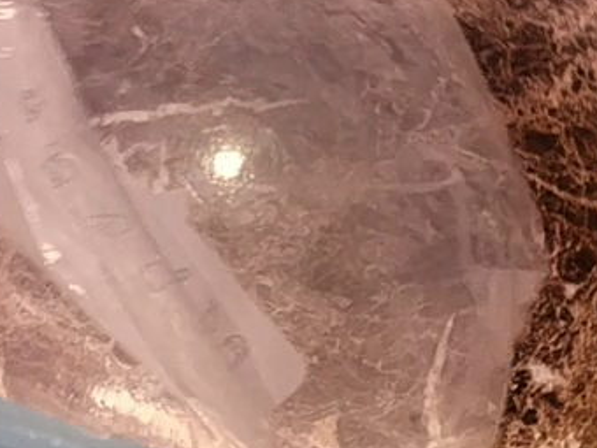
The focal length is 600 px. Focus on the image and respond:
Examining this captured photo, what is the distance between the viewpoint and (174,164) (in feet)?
0.784

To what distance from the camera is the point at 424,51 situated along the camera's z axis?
21.6 centimetres

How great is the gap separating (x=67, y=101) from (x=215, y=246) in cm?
10.3

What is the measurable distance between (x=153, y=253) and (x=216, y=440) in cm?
7.7

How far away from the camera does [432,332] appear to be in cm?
20.3

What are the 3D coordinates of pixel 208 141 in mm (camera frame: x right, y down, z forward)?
(-36, -33, 236)

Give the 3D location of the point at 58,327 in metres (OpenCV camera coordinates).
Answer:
(-0.104, 0.046, 0.246)

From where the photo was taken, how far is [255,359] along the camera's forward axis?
22.0 centimetres

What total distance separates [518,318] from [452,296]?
2.5cm

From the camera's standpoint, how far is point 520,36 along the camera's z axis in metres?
0.206

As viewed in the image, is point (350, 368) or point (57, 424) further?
point (57, 424)

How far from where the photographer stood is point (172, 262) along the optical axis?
234mm

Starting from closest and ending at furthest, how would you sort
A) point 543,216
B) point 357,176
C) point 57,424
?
point 543,216, point 357,176, point 57,424

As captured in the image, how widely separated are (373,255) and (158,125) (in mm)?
104

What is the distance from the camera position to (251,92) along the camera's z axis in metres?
0.233

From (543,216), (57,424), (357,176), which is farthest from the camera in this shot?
(57,424)

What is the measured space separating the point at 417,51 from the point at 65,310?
0.180m

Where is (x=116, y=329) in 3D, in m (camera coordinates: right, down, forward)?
(-0.074, 0.044, 0.237)

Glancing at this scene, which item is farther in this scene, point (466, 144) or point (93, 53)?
point (93, 53)

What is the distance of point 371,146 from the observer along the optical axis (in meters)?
0.217

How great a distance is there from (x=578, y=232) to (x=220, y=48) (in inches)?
6.19

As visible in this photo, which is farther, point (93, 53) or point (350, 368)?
point (93, 53)

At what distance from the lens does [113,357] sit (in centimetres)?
23.6
